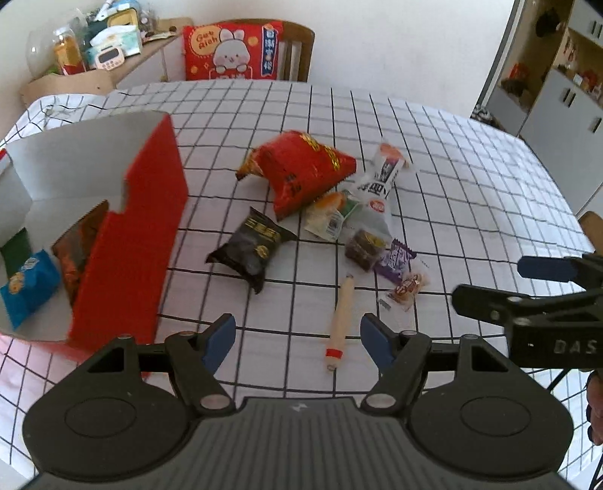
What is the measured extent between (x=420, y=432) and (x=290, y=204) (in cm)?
23.6

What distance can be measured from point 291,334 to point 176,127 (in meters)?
0.35

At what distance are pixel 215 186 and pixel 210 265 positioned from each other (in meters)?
0.10

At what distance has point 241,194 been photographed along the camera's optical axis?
305mm

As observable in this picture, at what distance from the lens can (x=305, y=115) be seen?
0.41m

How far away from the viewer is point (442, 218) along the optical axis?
12.26 inches

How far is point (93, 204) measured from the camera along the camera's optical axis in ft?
0.91

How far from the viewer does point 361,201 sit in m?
0.28

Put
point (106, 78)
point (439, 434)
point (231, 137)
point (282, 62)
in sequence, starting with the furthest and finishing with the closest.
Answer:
point (282, 62), point (106, 78), point (231, 137), point (439, 434)

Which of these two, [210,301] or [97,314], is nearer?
[97,314]

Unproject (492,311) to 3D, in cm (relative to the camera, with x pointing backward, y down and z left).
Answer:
(-11.9, 3.2, -10.1)

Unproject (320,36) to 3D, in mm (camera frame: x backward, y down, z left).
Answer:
(-845, -815, -85)

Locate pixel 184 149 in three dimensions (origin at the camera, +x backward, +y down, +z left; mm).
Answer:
(-346, -139, 155)

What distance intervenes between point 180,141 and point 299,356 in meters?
0.33

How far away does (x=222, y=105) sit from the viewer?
415 millimetres

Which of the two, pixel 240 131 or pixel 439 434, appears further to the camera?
pixel 240 131

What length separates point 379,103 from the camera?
46.3cm

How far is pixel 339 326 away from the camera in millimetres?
223

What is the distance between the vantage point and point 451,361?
0.255ft

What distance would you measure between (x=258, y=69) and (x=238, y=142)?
2.277 feet

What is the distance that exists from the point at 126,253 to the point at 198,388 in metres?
0.14

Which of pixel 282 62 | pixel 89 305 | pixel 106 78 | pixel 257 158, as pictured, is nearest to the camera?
pixel 89 305

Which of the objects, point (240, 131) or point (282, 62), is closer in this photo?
point (240, 131)
